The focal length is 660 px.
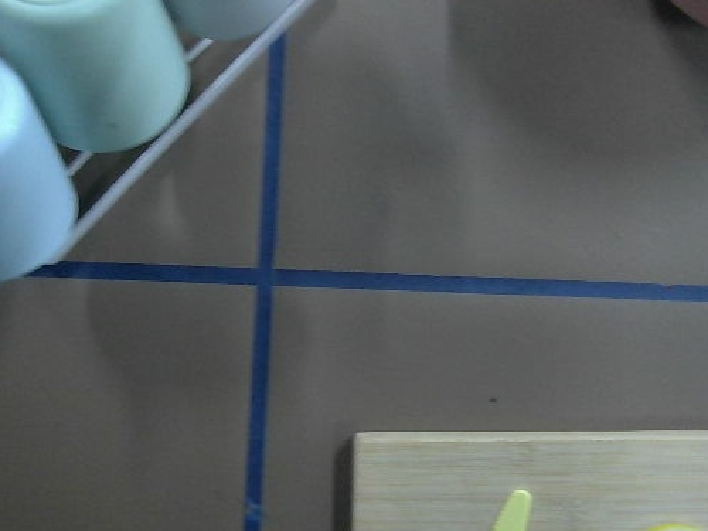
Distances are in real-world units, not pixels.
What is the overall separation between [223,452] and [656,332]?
0.26 meters

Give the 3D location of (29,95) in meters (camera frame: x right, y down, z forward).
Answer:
(-0.123, -0.064, 0.250)

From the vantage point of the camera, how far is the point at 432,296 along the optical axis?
1.228ft

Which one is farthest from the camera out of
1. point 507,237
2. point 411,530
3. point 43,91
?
point 507,237

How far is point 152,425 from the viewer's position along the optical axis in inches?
14.35

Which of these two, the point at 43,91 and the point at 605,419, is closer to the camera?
the point at 43,91

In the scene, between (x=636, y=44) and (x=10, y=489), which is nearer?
(x=10, y=489)

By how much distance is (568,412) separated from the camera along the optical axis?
1.223 feet

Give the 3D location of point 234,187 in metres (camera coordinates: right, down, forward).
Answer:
(-0.068, -0.044, 0.374)

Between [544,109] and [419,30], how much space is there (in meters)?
0.09

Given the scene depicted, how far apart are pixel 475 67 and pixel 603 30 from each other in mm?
79

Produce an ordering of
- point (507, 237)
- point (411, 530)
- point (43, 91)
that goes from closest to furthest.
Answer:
point (43, 91), point (411, 530), point (507, 237)

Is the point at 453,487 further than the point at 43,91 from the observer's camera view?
Yes

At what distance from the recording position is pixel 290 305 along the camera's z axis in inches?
14.62

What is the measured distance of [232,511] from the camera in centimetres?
36.4

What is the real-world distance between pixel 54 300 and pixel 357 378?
6.87 inches

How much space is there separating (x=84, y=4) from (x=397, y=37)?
0.656 feet

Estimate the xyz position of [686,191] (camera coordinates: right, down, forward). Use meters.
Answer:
(0.192, -0.043, 0.382)

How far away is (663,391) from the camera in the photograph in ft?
1.23

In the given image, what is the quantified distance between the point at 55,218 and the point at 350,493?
0.21 metres

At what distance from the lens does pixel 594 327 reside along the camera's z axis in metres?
0.38

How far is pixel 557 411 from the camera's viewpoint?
0.37 meters

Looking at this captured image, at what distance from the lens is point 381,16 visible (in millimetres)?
381
